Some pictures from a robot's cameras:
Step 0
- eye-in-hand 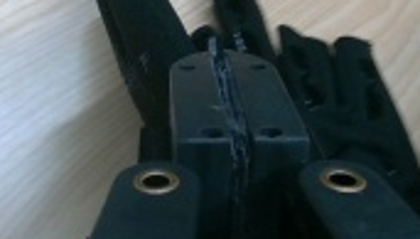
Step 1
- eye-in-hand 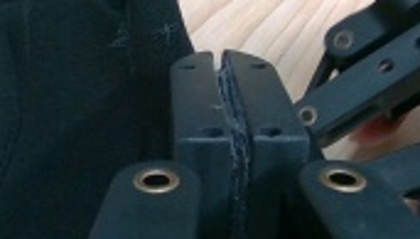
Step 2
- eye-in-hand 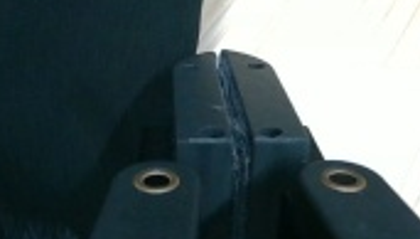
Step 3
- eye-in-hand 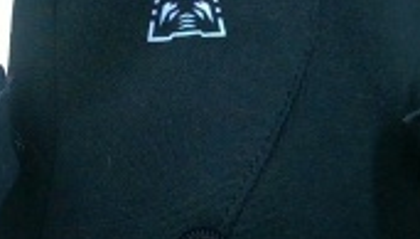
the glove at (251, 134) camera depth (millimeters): 96
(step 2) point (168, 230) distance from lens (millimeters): 66
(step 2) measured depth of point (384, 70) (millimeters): 139
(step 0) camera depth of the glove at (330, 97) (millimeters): 229
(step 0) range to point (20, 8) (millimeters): 215
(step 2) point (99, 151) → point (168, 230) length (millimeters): 38
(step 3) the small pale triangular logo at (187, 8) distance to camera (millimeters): 103
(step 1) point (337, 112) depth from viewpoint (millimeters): 139
